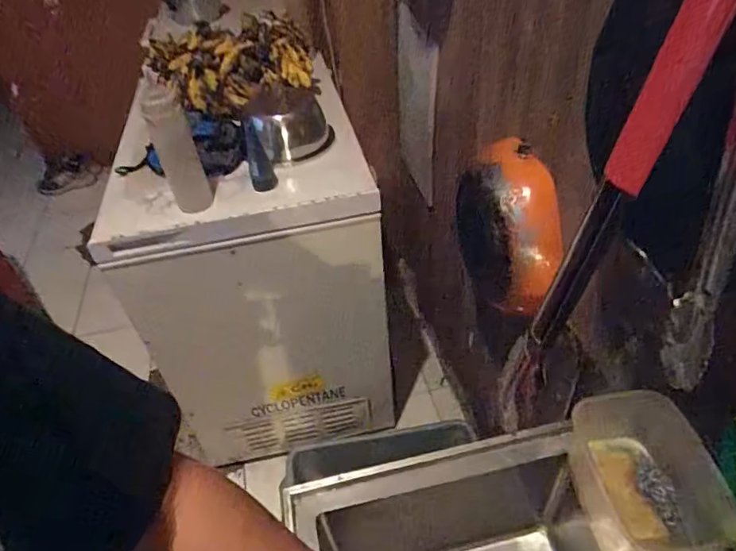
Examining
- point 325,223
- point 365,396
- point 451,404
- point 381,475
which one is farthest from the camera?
point 451,404

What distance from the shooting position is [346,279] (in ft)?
3.545

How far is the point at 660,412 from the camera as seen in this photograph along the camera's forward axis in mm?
697

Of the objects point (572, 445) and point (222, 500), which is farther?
point (572, 445)

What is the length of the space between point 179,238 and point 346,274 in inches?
13.19

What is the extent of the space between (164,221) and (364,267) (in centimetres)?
39.3

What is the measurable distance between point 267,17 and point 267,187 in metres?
0.435

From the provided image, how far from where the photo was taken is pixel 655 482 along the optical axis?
1.957 ft

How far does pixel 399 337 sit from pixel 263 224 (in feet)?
2.553

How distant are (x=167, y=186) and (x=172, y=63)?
12.63 inches

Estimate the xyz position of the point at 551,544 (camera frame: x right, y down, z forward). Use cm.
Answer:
(27.7, 40.6, 78.0)

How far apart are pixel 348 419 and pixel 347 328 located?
1.112ft

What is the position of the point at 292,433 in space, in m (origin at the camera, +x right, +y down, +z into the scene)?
(-0.201, 0.422, 1.381)

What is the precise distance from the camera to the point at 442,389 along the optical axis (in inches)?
62.38

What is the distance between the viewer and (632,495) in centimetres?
60.8

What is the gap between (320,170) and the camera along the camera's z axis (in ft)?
3.270

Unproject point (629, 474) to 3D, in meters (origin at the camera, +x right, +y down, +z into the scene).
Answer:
(0.314, 0.240, 0.622)

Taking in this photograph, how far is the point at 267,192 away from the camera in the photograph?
94.7 cm

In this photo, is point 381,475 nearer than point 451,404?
Yes

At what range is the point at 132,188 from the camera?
3.351 ft

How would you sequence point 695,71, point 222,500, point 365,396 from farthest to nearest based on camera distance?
point 365,396 → point 222,500 → point 695,71

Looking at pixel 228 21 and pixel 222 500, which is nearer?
pixel 222 500

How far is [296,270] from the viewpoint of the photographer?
1.030 meters
